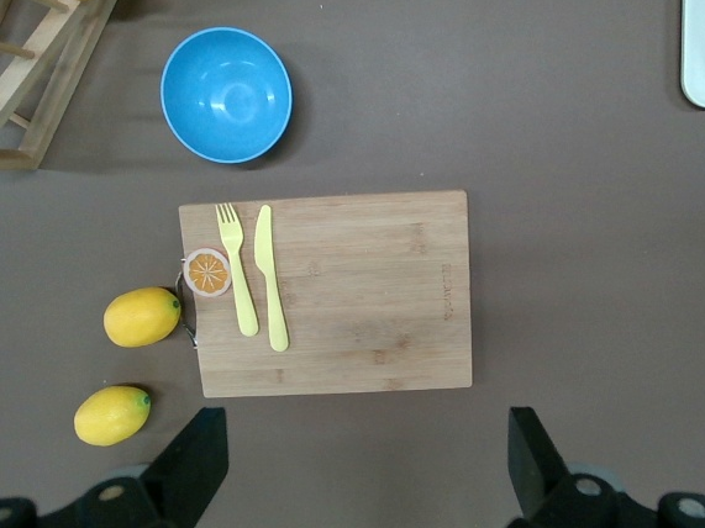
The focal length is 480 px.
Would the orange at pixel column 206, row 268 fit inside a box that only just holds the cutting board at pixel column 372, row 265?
yes

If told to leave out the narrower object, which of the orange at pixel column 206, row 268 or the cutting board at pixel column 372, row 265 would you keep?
the cutting board

